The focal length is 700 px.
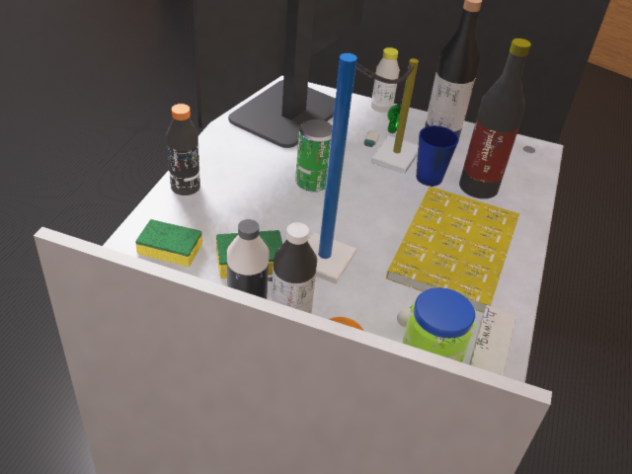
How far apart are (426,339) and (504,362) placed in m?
0.14

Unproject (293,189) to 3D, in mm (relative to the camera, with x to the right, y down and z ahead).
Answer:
(-41, -90, 1314)

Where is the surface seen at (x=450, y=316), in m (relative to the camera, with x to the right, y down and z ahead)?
(0.180, 0.106, 0.944)

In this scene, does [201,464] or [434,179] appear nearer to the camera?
[201,464]

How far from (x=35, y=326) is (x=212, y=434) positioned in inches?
44.51

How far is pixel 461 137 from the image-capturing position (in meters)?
1.49

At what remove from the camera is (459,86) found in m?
1.35

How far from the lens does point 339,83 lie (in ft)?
3.10

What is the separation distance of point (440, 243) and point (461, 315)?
27.4 centimetres

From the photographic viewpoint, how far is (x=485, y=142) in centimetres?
125.8

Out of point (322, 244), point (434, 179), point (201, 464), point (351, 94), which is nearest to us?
point (351, 94)

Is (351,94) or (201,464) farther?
(201,464)

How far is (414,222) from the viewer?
4.065 ft

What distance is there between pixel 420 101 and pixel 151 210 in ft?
2.87

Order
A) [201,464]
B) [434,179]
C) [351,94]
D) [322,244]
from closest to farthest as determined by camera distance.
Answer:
[351,94], [322,244], [201,464], [434,179]

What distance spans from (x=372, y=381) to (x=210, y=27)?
629 millimetres

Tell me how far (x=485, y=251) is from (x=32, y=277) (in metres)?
1.57

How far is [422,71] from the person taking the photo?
1.78 metres

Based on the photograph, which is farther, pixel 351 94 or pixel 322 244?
pixel 322 244

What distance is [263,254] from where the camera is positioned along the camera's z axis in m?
1.00

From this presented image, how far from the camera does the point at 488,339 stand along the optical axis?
1.03 meters

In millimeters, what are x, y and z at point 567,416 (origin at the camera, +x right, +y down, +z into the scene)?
(708, 505, 1994)

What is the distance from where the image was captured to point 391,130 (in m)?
1.46
